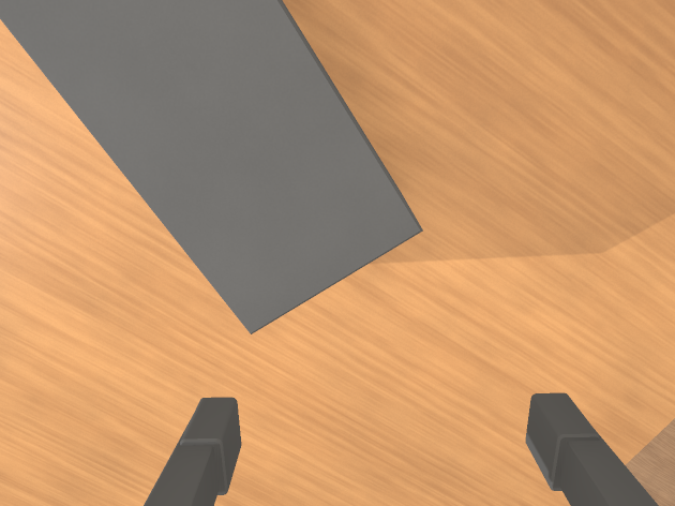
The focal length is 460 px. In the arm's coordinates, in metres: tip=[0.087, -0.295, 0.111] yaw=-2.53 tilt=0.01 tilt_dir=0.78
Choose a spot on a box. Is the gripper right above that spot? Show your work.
Box: pixel (222, 134)
Going straight down, the gripper lands at: (366, 268)
Gap right in the image ≈ -0.049 m
Gap up in the image ≈ 0.071 m
Image right, in the arm's axes = (cos(yaw), sin(yaw)) = (cos(-2.53), sin(-2.53)) = (-0.819, -0.574)
Image up, in the arm's axes = (-sin(yaw), cos(yaw)) = (0.574, -0.819)
Move = gap right · image right + gap up · image up = -0.049 · (-0.819, -0.574) + 0.071 · (0.574, -0.819) = (0.081, -0.030) m
Target = tip + move = (0.087, -0.295) + (0.081, -0.030) = (0.168, -0.325) m
Distance to move = √(0.081² + (-0.030)²) = 0.086 m
Lined up (within 0.02 m)? 0.086 ≥ 0.02, so no
